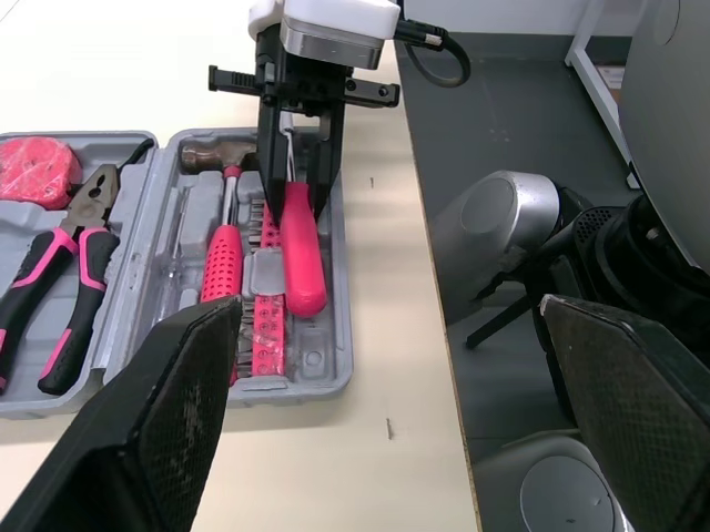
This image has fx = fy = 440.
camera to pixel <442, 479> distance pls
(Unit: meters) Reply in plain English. The estimated depth of pixel <442, 479> from the camera is 0.205 meters.
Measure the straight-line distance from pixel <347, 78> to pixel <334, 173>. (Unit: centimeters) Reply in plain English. Pixel <347, 78> and pixel <334, 173> are 5.4 centimeters apart.
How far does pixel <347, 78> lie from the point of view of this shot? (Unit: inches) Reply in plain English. The distance between the lens and pixel <347, 78> is 9.6 inches.
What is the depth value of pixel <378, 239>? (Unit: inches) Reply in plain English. The z-distance from the camera to pixel <378, 239> is 11.2 inches.
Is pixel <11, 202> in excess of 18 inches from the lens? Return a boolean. false
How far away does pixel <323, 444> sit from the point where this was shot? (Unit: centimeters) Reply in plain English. Pixel <323, 444> is at a depth of 21.1 centimeters.
